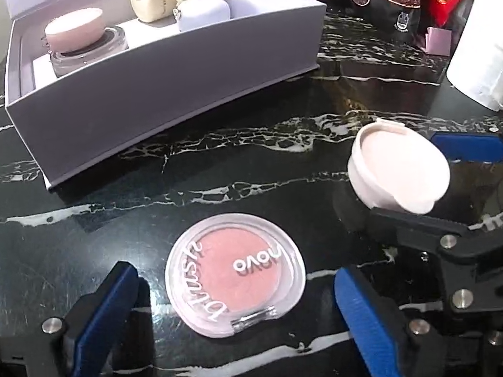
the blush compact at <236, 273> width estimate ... 2 inches.
